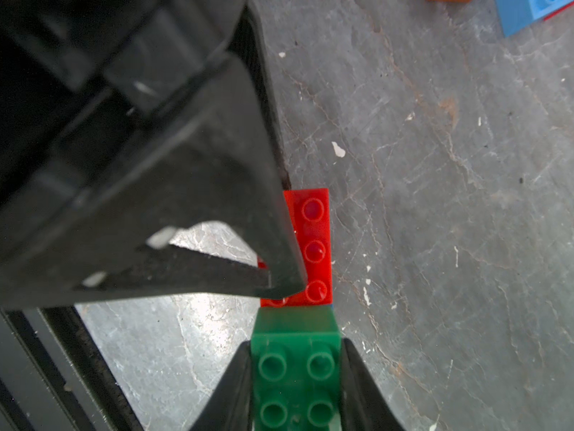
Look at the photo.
<question>Which is the far one, the spot at (x=569, y=347) or the green brick at (x=296, y=376)?</question>
<answer>The spot at (x=569, y=347)</answer>
<question>Which sits closer to the camera, the spot at (x=231, y=415) or the spot at (x=409, y=343), in this frame?</question>
<answer>The spot at (x=231, y=415)</answer>
<question>Estimate depth: the spot at (x=237, y=281).</question>
<answer>8.1 cm</answer>
<question>In the actual world, the spot at (x=231, y=415) is how far from the green brick at (x=296, y=376)?</question>
<answer>2.6 cm</answer>
<question>For this image, determine the depth of the spot at (x=307, y=76).</question>
<answer>15.1 cm</answer>
<question>The spot at (x=220, y=312) and the spot at (x=569, y=347): distance?</question>
<answer>28.9 cm</answer>
